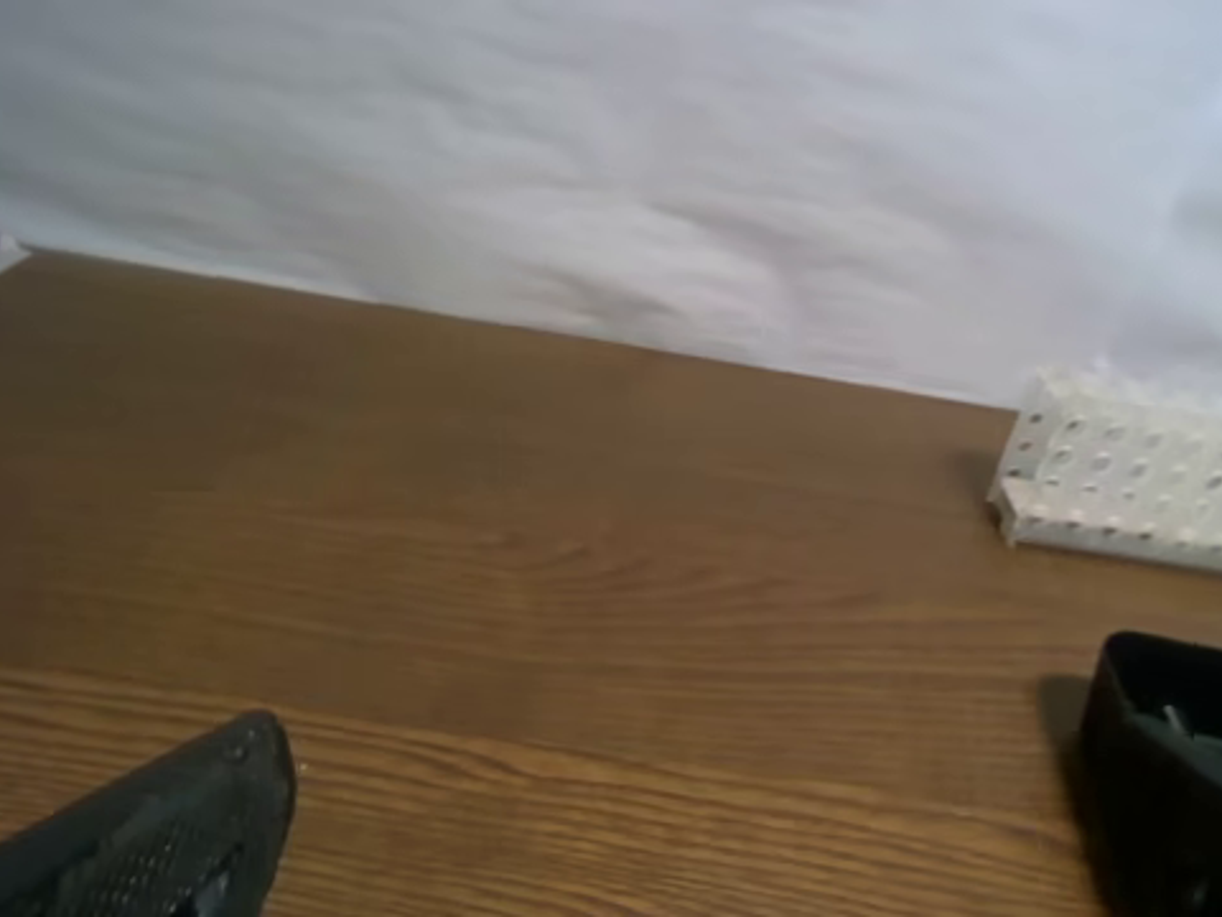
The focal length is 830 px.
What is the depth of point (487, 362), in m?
0.58
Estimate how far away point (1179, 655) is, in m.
0.34
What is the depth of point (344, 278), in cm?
64.0
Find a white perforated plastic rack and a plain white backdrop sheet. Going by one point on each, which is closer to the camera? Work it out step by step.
White perforated plastic rack: pixel (1154, 475), depth ≈ 45.5 cm
Plain white backdrop sheet: pixel (922, 194), depth ≈ 57.8 cm
Compare the depths: 45.5 < 57.8
Answer: white perforated plastic rack
